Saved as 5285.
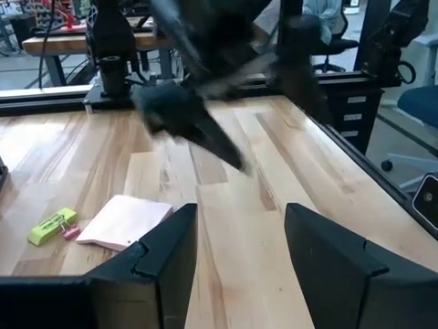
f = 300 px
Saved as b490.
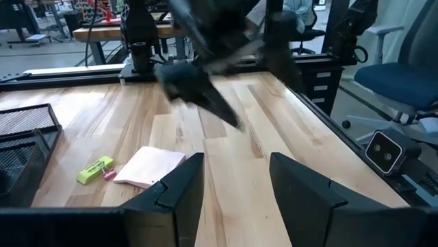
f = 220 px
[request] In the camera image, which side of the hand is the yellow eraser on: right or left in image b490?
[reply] left
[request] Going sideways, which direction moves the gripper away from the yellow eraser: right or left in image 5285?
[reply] right
